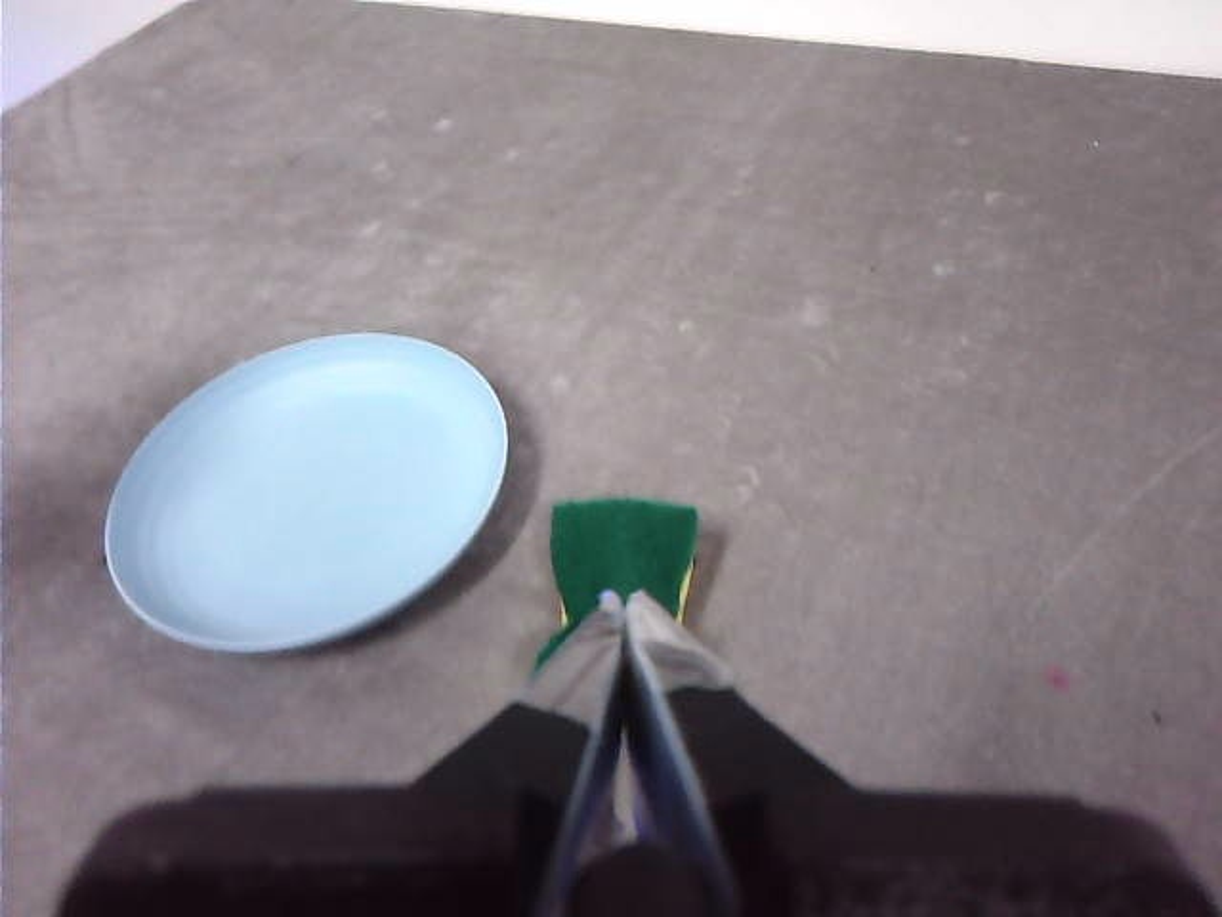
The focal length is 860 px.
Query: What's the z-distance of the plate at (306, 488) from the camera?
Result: 45.0 centimeters
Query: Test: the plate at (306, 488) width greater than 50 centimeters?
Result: No
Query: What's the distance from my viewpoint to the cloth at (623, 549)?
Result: 37.6 centimeters
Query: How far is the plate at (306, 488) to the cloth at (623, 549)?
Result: 18.3 centimeters
